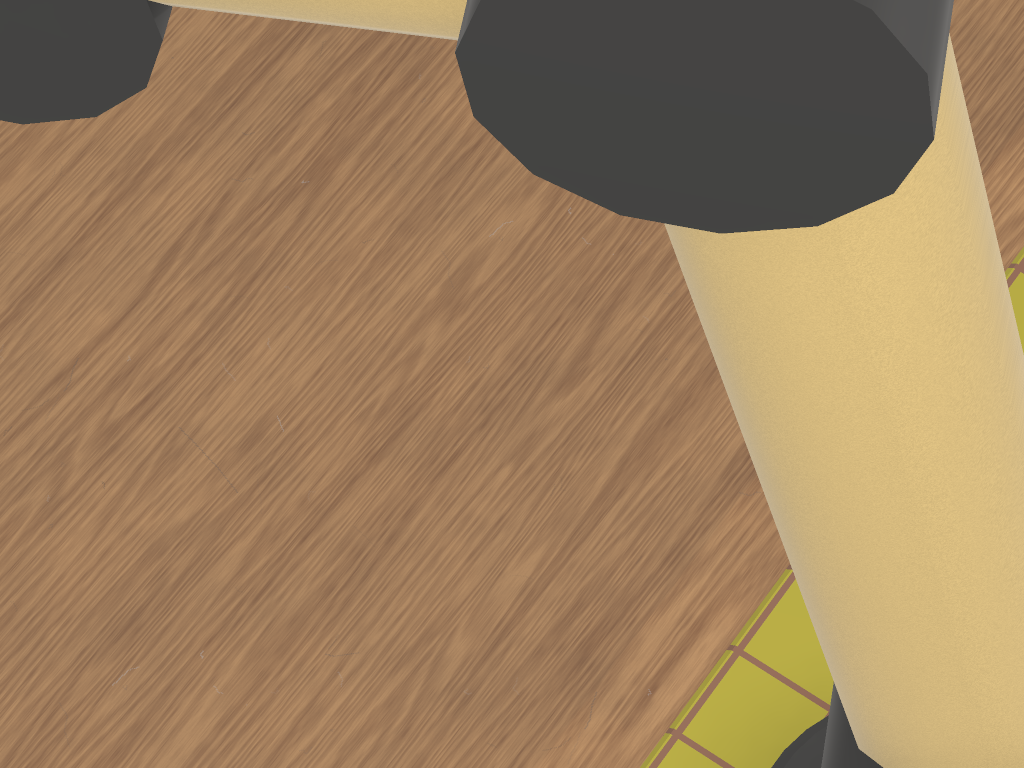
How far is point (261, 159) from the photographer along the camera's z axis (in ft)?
6.923

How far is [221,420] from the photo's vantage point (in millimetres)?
2014

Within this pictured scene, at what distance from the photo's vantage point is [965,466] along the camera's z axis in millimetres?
830

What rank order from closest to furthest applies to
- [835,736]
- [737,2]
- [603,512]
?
[737,2], [835,736], [603,512]

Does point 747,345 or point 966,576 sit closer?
point 747,345

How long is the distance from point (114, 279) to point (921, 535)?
126.7 cm

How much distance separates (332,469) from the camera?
2001 millimetres

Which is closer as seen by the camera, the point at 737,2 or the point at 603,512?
the point at 737,2

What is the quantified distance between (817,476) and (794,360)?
0.056m

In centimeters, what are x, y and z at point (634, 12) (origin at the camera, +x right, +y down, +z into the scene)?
(2.4, -7.2, 65.3)

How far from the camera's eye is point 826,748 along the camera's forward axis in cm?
101.6

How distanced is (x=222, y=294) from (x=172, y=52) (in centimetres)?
18.6

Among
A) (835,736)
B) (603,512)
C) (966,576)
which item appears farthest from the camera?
(603,512)

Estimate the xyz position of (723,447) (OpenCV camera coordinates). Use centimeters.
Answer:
(12.8, 3.8, 202.1)

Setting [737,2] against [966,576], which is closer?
[737,2]

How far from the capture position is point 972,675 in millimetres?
909

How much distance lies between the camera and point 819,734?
3.697 ft

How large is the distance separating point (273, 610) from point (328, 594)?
0.034m

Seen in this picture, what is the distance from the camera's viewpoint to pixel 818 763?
1.122 m

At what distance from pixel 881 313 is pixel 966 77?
1.428m

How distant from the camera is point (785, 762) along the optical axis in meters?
1.122

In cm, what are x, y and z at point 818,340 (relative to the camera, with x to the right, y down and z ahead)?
(7.1, -1.0, 77.3)

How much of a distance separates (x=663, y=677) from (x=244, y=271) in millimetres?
371
